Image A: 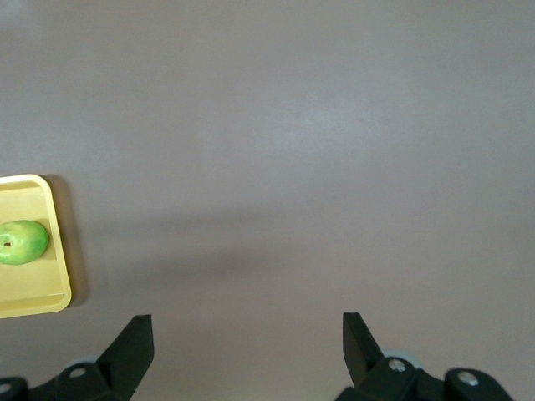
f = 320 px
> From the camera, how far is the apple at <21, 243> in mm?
557
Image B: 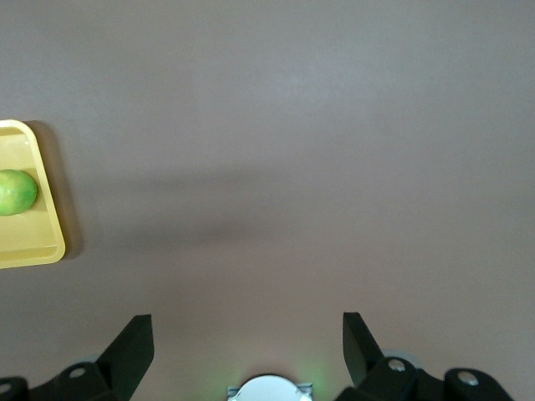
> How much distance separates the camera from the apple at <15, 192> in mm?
536
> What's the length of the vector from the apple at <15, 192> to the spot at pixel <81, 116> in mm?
167
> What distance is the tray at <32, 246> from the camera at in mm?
616
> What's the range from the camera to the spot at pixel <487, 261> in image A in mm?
616
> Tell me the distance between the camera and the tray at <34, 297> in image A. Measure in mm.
630
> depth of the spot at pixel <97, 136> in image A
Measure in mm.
598
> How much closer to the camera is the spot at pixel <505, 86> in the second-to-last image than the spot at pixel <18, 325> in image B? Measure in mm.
88
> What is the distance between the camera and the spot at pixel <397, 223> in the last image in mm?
608
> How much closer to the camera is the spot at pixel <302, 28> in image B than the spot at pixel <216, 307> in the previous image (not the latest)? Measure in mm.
108
